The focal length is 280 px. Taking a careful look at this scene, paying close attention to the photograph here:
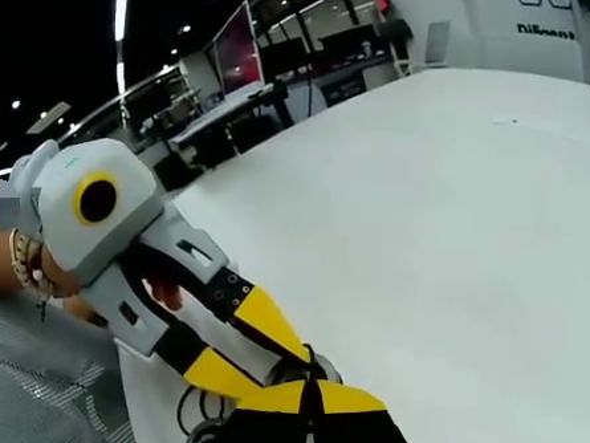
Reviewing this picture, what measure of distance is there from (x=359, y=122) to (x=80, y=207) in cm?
50.6

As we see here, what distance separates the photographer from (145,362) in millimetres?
200

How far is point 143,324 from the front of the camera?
0.422 feet

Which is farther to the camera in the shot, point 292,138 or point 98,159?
point 292,138

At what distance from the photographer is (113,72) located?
3.69m

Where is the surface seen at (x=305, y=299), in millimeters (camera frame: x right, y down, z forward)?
(8, 57, 201)

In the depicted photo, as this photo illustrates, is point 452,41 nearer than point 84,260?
No

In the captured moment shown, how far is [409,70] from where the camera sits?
1963 mm

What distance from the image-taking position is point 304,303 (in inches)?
7.80

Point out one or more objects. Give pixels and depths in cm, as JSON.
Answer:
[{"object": "metal wheel", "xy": [324, 368], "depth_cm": 13.4}]

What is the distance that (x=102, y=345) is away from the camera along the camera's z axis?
0.23m

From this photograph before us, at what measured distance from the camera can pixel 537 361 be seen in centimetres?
9.3

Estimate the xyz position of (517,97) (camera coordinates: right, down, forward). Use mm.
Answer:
(465, -278, 413)

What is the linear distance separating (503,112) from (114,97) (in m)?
5.94

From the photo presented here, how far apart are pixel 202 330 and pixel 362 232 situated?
0.16 m

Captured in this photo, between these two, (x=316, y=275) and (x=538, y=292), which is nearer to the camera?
(x=538, y=292)

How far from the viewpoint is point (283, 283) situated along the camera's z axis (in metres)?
0.22

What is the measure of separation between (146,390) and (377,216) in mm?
254
